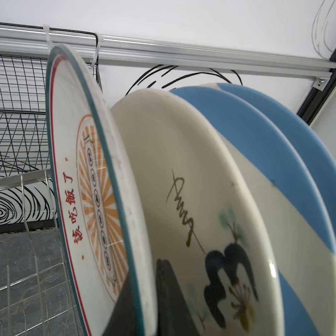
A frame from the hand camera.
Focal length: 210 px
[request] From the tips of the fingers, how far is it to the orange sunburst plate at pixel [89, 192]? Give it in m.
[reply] 0.082 m.
